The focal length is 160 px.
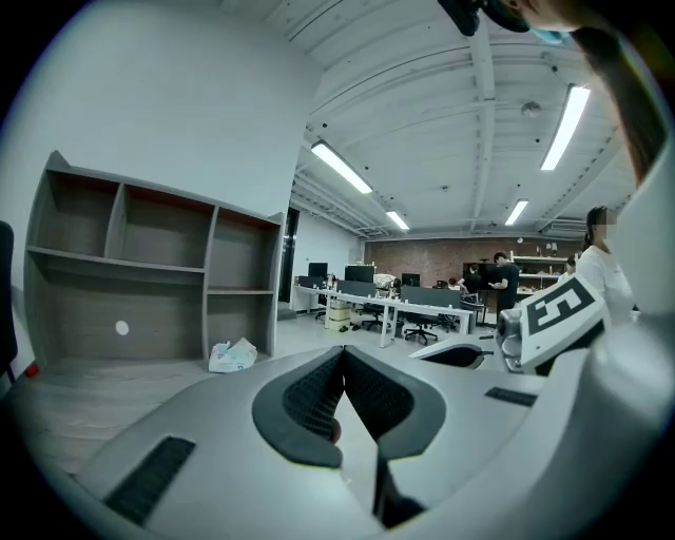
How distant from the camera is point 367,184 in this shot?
2223 millimetres

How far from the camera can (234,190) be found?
21.04 inches

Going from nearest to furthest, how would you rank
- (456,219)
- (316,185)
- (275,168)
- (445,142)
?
(275,168) → (445,142) → (316,185) → (456,219)

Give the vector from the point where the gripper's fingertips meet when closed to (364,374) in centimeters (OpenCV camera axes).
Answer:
(0.6, 0.6, -3.3)

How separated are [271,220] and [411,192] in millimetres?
3114

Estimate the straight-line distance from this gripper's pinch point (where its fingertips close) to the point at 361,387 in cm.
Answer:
3.6

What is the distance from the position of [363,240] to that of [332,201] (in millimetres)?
2285

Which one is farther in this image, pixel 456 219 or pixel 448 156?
pixel 456 219

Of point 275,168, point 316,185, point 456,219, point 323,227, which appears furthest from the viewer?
point 323,227

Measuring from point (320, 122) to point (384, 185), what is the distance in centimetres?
165.4

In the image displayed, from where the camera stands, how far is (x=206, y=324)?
402 millimetres

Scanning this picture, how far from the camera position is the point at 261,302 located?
2.096 ft

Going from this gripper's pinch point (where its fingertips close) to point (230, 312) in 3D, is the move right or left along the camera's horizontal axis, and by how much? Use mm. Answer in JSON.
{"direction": "left", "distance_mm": 427}

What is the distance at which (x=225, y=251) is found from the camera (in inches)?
20.61

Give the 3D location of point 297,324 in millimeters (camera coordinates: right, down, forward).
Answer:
(-831, 1170, 3061)

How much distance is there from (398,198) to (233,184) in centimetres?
334.2

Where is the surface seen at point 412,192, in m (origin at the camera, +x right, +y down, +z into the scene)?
(1.469, -1.480, 2.841)

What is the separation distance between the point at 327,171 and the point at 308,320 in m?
3.022

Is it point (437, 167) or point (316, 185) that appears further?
point (316, 185)

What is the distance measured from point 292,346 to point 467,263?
4.591m

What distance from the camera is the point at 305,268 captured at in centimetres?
392.0

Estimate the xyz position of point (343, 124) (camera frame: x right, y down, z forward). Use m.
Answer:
(0.052, -1.743, 1.574)

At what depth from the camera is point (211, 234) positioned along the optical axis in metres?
0.428

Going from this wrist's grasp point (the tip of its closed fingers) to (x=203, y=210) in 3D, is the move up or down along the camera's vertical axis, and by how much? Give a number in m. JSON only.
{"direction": "up", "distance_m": 0.248}

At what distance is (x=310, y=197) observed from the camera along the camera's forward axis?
3.534 m

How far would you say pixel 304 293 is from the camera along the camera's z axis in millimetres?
3863

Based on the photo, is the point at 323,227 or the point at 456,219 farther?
the point at 323,227
